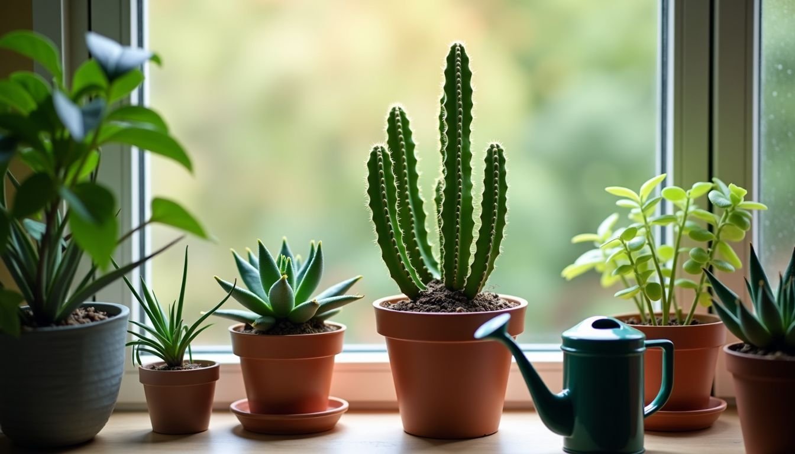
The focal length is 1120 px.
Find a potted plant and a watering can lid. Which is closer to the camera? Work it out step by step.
Potted plant: at (450, 281), depth ≈ 114.8 cm
Watering can lid: at (603, 336), depth ≈ 102.2 cm
Compare the depths: 102.2 < 114.8
Closer: watering can lid
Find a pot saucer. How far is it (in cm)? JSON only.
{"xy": [289, 419], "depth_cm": 112.8}
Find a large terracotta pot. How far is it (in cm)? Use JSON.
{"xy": [448, 368], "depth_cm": 109.6}
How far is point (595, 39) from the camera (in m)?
1.29
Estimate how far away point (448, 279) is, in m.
1.15
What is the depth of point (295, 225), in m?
1.31
